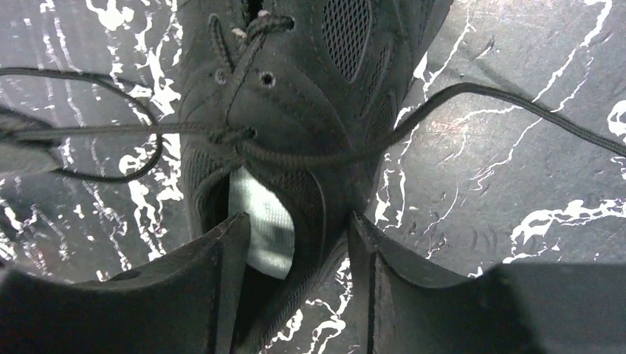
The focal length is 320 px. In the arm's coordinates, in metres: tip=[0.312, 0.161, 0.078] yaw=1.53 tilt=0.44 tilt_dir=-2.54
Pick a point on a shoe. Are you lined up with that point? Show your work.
Shoe: at (298, 66)
Going straight down, the gripper lands at: (296, 218)
Gap right in the picture: about 0.011 m
Gap up in the picture: about 0.074 m
Picture right, in the arm's axes = (cos(yaw), sin(yaw)) = (cos(1.53), sin(1.53)) = (0.041, 0.999)
Picture up, in the arm's axes = (-sin(yaw), cos(yaw)) = (-0.999, 0.041)
Move = gap right * picture right + gap up * picture up = 0.011 * (0.041, 0.999) + 0.074 * (-0.999, 0.041) = (-0.073, 0.014) m
Goal = tip + move = (0.312, 0.161) + (-0.073, 0.014) = (0.239, 0.175) m
Distance to move = sqrt((-0.073)^2 + 0.014^2) = 0.074 m
Lined up (within 0.02 m)? 0.074 >= 0.02, so no
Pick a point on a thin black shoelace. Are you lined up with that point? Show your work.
Thin black shoelace: at (238, 136)
Going straight down, the gripper lands at: (296, 218)
Gap right in the picture: about -0.005 m
Gap up in the picture: about 0.054 m
Picture right, in the arm's axes = (cos(yaw), sin(yaw)) = (cos(1.53), sin(1.53)) = (0.041, 0.999)
Picture up, in the arm's axes = (-sin(yaw), cos(yaw)) = (-0.999, 0.041)
Move = gap right * picture right + gap up * picture up = -0.005 * (0.041, 0.999) + 0.054 * (-0.999, 0.041) = (-0.054, -0.003) m
Goal = tip + move = (0.312, 0.161) + (-0.054, -0.003) = (0.258, 0.158) m
Distance to move = sqrt((-0.054)^2 + (-0.003)^2) = 0.054 m
Lined up (within 0.02 m)? 0.054 >= 0.02, so no
